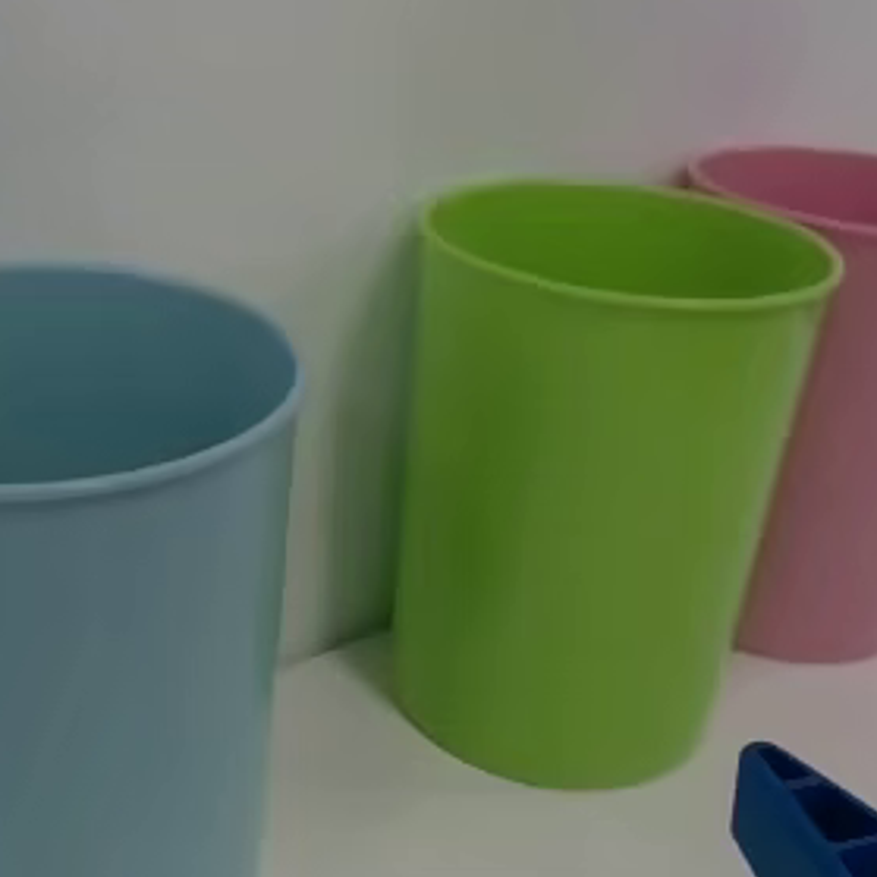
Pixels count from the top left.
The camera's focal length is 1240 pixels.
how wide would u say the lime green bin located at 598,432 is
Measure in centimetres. 14cm
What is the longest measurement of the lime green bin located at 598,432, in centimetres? 27cm
